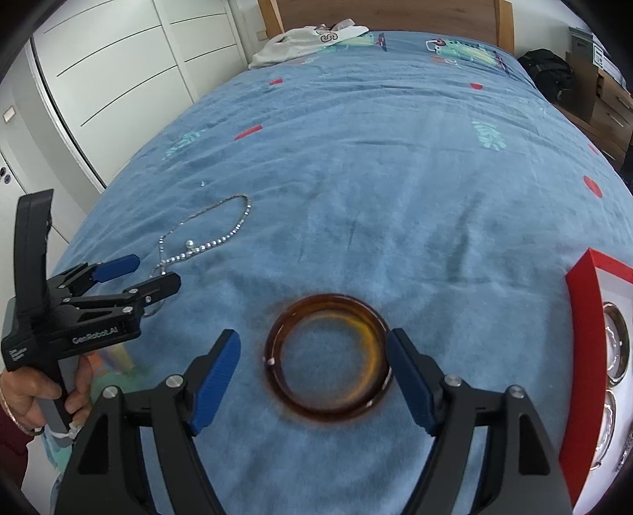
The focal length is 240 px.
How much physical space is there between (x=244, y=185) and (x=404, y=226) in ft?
0.539

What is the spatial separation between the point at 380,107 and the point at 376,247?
0.270 metres

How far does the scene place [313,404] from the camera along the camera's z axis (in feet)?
0.388

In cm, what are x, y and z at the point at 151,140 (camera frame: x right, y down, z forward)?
(-48.0, -37.5, 53.1)

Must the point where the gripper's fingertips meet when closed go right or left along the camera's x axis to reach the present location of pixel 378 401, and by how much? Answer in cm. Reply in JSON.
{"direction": "right", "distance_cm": 3.4}

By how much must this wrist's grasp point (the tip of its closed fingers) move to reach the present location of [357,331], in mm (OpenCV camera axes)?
(25, 1, 8)

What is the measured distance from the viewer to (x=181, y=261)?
0.197 metres

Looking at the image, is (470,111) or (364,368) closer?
(364,368)

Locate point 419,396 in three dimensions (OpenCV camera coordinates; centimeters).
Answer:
(3.8, 4.6, 7.1)

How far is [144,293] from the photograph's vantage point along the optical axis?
145mm

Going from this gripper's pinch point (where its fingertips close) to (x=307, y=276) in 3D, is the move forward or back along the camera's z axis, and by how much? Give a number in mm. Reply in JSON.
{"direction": "forward", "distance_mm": 32}

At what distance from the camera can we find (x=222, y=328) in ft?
0.516

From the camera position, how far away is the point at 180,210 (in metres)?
0.242

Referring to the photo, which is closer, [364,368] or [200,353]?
[364,368]

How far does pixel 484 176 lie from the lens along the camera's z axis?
0.184 m

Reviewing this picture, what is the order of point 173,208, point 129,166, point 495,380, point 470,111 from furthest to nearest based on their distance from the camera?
point 129,166, point 470,111, point 173,208, point 495,380

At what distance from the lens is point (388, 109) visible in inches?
11.57

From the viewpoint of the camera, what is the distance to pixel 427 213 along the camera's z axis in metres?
0.170

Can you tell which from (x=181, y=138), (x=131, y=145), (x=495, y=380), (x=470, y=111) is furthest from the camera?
(x=131, y=145)

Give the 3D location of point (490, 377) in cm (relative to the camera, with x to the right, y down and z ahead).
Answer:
(10.0, 6.2, 9.9)

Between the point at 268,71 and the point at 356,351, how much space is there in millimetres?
1011

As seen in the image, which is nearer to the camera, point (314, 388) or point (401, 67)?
point (314, 388)

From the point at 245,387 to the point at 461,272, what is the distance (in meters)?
0.157

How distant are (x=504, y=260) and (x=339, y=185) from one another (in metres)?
0.149

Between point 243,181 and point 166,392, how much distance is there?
0.226m

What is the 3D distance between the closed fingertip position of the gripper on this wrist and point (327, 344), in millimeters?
14

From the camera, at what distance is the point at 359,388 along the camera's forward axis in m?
0.119
